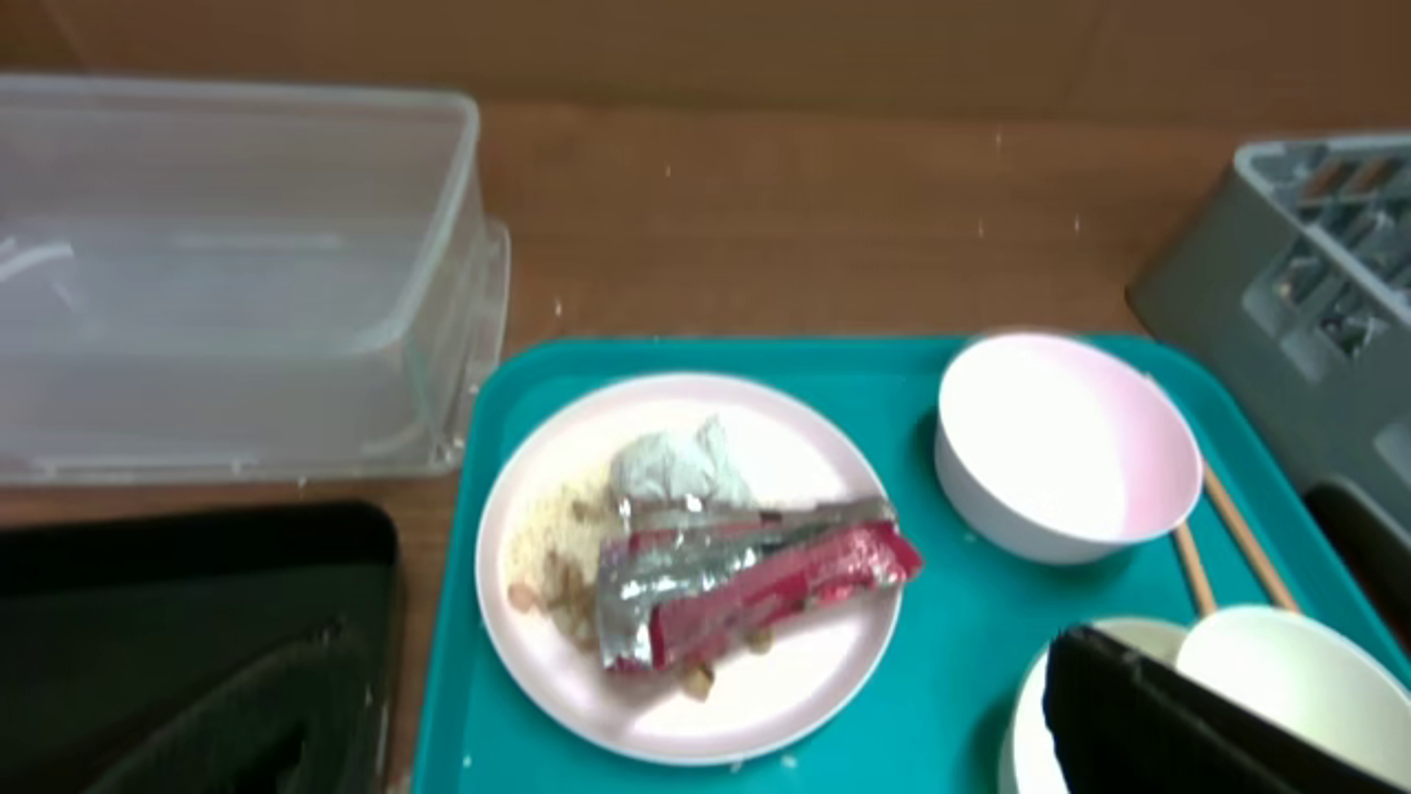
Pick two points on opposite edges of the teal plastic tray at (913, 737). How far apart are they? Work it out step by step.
Real size ≈ 33.8 cm
Edges: (446, 570), (1175, 562)
Size in pixels = √((1175 − 446)² + (570 − 562)²) = 729 px
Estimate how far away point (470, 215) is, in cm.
36.0
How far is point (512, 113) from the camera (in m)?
0.552
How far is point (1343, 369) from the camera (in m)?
0.339
